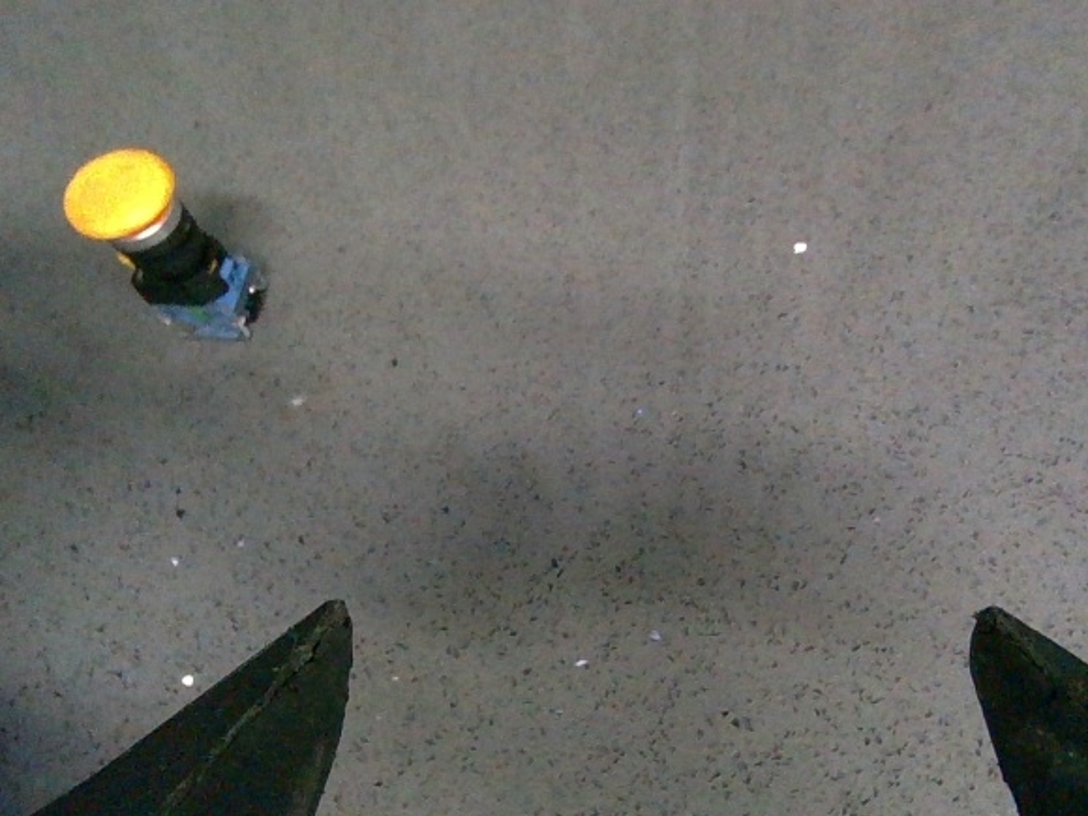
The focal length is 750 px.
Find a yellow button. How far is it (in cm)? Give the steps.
Pixel: (119, 196)
Opposite edges: (68, 220), (170, 168)
Apparent size = sqrt((170 - 68)^2 + (220 - 168)^2) = 114 px
Physical size: about 3.8 cm
Depth = focal length * physical size / apparent size = 750 * 3.8 / 114 = 25.0 cm
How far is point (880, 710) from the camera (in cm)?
24.3
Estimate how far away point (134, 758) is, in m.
0.07
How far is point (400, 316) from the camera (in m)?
0.31
